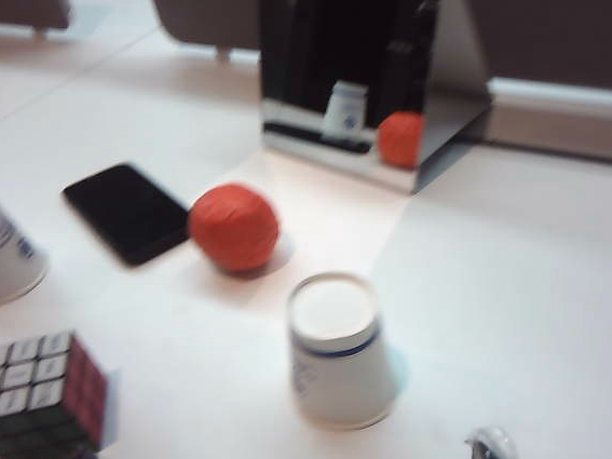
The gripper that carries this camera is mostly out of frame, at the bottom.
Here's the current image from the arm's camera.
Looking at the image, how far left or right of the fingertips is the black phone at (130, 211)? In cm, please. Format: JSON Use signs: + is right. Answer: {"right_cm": -19.9}
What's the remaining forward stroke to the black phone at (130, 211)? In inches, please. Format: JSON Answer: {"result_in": 14.7}
